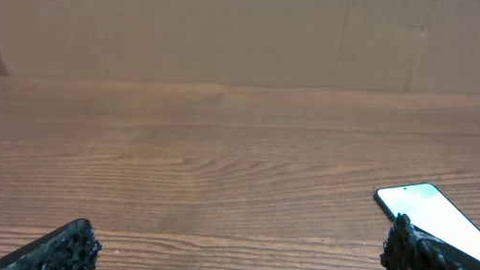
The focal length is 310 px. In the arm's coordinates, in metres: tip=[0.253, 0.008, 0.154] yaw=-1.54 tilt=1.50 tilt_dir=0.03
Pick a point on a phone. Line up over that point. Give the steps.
Phone: pixel (417, 201)
Where the gripper would land: below the image
Gap right in the image ≈ 0.193 m
Gap up in the image ≈ 0.183 m
Image right, in the arm's axes = (cos(yaw), sin(yaw)) = (cos(-1.54), sin(-1.54)) = (0.031, -1.000)
Image up, in the arm's axes = (-sin(yaw), cos(yaw)) = (1.000, 0.031)
Move = gap right × image right + gap up × image up = 0.193 × (0.031, -1.000) + 0.183 × (1.000, 0.031) = (0.189, -0.187) m
New position = tip + move = (0.253, 0.008) + (0.189, -0.187) = (0.442, -0.179) m
Distance to move = √(0.189² + (-0.187)²) = 0.266 m
Already lined up (within 0.02 m)? 0.266 ≥ 0.02, so no
